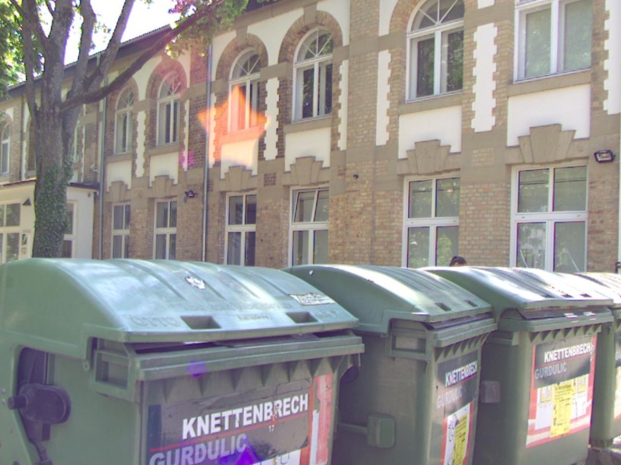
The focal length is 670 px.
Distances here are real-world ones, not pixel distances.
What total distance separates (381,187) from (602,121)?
3.97 m

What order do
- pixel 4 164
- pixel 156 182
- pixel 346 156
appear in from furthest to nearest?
pixel 4 164, pixel 156 182, pixel 346 156

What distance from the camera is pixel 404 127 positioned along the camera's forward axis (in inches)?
539

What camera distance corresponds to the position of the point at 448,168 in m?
13.2

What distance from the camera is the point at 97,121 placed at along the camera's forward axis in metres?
20.1

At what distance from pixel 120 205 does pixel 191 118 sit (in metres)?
4.52

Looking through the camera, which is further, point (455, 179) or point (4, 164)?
point (4, 164)

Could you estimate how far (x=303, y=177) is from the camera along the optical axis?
1501cm

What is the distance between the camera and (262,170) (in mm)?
15814

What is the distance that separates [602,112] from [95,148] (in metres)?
14.1

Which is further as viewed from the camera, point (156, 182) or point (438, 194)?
point (156, 182)

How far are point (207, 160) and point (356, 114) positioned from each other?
4.46m

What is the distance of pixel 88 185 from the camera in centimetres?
1934

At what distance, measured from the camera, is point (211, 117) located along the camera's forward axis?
17.0 m

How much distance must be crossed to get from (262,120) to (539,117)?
6215 mm

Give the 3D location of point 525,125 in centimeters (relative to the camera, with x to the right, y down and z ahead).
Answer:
(356, -175, 1233)

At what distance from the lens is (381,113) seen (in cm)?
1397

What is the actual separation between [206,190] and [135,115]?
3927mm

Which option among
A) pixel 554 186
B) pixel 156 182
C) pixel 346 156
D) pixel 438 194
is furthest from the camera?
pixel 156 182

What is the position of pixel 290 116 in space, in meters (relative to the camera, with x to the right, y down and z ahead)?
(-0.49, -2.57, 15.67)

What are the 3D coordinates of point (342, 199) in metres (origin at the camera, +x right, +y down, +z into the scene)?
(0.60, -0.65, 14.48)

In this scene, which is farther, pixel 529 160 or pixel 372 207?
pixel 372 207

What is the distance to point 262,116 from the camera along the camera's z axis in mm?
15963
